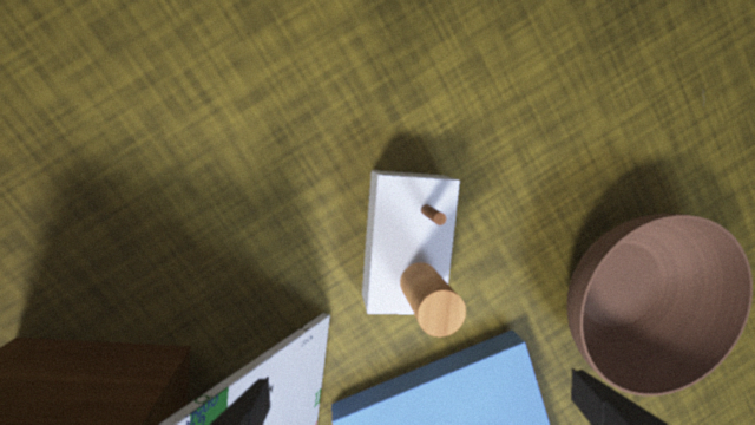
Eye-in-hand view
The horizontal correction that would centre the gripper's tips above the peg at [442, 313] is 1.0 inches.
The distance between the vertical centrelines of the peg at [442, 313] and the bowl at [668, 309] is 6.0 inches.
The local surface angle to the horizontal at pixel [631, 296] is 0 deg.
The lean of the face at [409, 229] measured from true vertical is 90 deg.
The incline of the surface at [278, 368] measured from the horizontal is 61 deg.
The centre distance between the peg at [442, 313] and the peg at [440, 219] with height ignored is 1.6 inches.
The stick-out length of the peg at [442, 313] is 1.7 inches.
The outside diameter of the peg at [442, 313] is 0.9 inches.
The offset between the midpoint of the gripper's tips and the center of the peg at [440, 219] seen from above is 1.9 inches.
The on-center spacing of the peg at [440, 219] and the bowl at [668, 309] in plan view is 6.3 inches.
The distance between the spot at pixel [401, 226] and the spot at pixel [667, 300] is 8.1 inches.
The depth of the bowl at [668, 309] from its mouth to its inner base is 1.6 inches.
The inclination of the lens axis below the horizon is 77 deg.
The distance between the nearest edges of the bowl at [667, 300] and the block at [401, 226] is 3.0 inches.
